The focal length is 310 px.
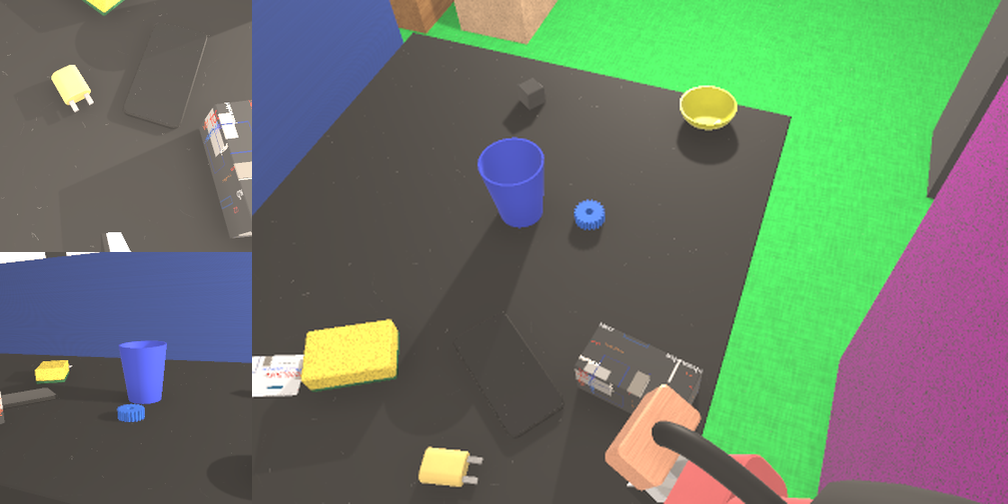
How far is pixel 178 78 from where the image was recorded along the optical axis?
43.4cm

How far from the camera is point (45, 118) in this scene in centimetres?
40.5

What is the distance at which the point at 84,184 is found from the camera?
1.217ft

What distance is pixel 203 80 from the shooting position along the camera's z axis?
1.458 feet

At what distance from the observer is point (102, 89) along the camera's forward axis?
430 millimetres
